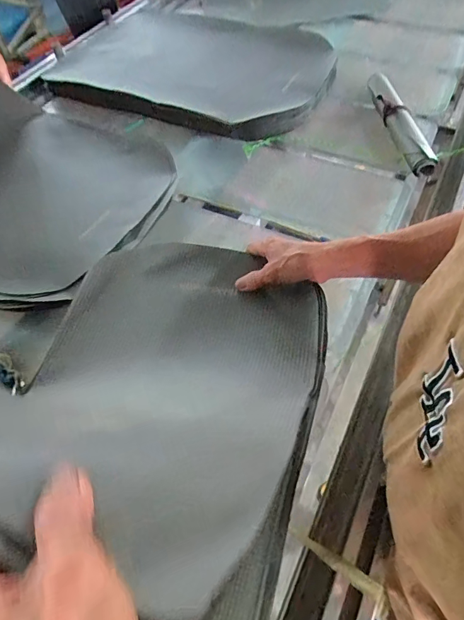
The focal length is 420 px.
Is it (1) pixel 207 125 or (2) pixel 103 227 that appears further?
(1) pixel 207 125

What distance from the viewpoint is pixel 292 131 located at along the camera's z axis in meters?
0.831

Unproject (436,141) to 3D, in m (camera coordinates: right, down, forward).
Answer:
(0.413, -0.339, 0.840)

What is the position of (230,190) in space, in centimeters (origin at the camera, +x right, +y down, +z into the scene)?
(-0.3, -22.5, 78.4)

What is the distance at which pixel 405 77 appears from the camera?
941 millimetres

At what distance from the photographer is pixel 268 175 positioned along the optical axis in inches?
31.29

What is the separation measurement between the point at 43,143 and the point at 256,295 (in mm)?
650

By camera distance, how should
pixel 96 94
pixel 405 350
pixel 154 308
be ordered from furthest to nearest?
1. pixel 96 94
2. pixel 154 308
3. pixel 405 350

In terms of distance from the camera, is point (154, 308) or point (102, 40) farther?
point (102, 40)

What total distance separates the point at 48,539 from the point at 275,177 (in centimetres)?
72.8

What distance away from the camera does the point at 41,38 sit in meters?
2.123

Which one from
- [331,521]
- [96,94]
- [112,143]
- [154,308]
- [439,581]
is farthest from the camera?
[96,94]

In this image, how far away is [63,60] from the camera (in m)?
0.992

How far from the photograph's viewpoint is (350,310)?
621 millimetres

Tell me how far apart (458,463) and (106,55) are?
3.676ft

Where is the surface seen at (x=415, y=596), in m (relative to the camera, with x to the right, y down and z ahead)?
(0.181, 0.282, 0.410)

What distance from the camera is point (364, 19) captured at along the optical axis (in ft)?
3.591

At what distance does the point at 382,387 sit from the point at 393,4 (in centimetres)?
115.6

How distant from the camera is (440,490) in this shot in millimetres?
270

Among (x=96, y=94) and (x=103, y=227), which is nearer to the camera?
(x=103, y=227)

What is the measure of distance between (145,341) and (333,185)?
0.463 metres

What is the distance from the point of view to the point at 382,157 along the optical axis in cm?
79.0

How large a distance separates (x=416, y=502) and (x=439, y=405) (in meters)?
0.088
